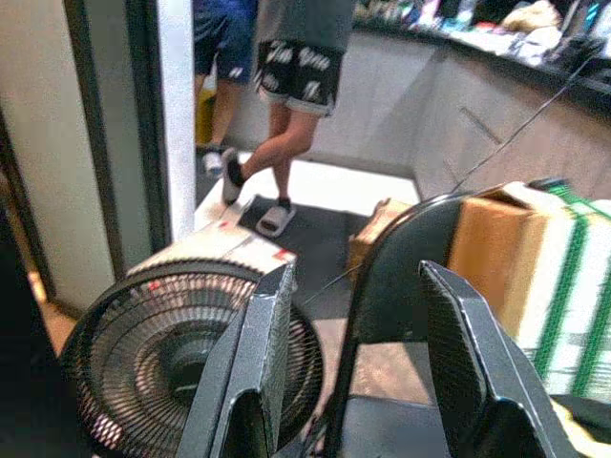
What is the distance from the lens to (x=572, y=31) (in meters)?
1.247

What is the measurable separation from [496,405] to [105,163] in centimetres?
83.0

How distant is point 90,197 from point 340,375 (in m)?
0.638

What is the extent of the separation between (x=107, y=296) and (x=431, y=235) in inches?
14.91

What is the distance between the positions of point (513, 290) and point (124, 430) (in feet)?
1.546

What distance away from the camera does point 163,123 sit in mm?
896

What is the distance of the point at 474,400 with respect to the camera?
0.231ft

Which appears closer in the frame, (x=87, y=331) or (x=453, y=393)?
(x=453, y=393)

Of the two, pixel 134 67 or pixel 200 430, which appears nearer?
pixel 200 430

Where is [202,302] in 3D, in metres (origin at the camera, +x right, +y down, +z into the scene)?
(-0.137, 0.095, 0.494)

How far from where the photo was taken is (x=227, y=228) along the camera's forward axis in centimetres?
115.1

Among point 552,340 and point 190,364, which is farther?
point 190,364

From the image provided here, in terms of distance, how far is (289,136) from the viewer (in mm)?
1280

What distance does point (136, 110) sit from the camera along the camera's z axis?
837 mm

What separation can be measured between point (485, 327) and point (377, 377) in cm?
99.6

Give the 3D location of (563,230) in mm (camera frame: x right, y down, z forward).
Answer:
(201, 2, 310)

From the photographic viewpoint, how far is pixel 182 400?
19.62 inches

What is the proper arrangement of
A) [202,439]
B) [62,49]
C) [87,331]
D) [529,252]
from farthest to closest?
[62,49] → [87,331] → [529,252] → [202,439]

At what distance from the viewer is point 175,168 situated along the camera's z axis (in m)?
1.005

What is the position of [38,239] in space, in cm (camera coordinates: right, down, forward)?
(-62.0, 2.7, 88.2)

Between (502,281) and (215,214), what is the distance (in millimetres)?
1247

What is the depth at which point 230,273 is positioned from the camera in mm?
493

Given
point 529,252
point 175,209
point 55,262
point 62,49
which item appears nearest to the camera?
point 529,252
